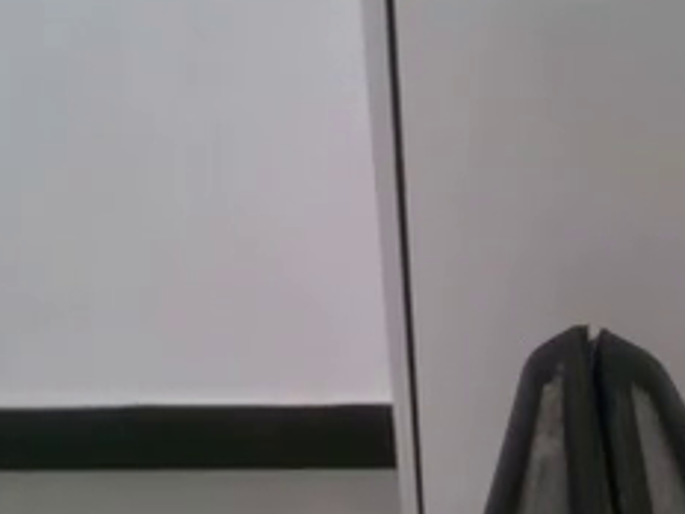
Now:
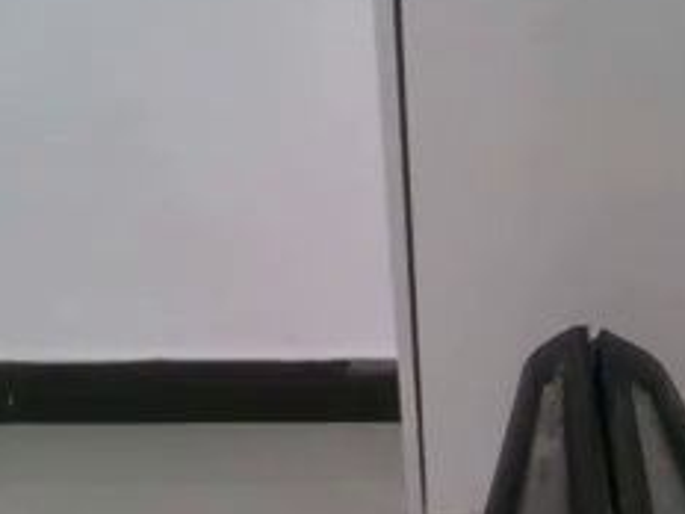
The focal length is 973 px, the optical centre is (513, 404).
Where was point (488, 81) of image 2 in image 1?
[497, 132]
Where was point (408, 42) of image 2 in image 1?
[406, 91]
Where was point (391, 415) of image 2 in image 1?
[388, 458]
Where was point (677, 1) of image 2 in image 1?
out of view
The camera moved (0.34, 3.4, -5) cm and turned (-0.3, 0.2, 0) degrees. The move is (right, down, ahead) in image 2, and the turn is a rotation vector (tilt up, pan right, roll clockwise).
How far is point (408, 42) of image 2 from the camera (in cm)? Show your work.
Same point in image 1: (406, 91)
Lens distortion: small
Without the rotation = (406, 91) rotated by (0.3, -0.2, 0) degrees = (402, 85)
Parallax in y = 85 - 42 = 43 px
Pixels from centre = 85 - 404 = -319 px
Depth = (focal length * move down - pixels from centre * move ahead) / parallax = (973 * 3.4 - (-319) * (-5)) / 43 = (3308.2 - 1595) / 43 = 1713.2 / 43 = 39.8 cm
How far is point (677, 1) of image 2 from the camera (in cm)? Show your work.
Same point in image 1: out of view, so can't triangulate
Depth by eye ~ 39.6 cm
